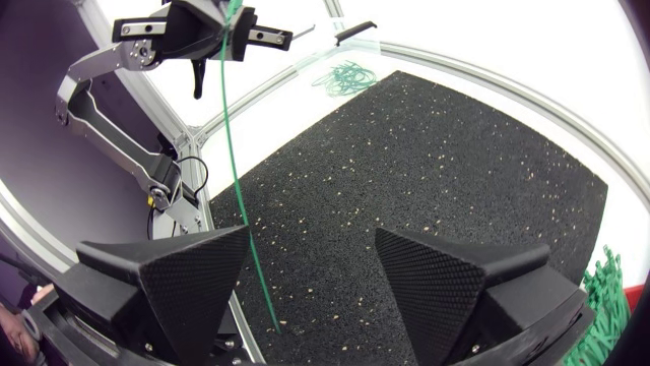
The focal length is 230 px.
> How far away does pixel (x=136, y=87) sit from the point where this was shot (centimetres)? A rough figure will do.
approx. 54 centimetres
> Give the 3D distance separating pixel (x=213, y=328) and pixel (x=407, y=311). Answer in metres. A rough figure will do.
approx. 0.08 metres
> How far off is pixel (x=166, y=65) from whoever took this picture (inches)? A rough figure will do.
approx. 23 inches
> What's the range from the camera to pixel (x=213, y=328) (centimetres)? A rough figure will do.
approx. 7 centimetres
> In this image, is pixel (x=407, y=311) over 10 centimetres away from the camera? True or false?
false
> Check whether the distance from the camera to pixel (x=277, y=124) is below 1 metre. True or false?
true
